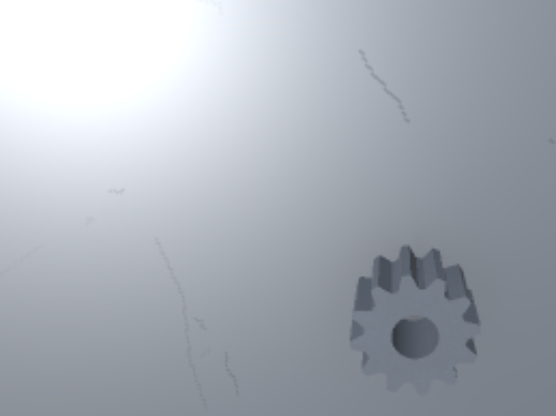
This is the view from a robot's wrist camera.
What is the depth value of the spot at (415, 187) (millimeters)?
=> About 179 mm.
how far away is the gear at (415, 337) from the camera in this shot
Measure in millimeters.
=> About 177 mm.
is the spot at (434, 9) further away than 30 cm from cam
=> No.
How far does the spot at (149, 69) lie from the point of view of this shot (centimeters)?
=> About 18.2 cm.
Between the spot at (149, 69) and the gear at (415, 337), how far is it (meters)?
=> About 0.089 m.
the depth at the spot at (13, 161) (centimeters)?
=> About 19.2 cm.
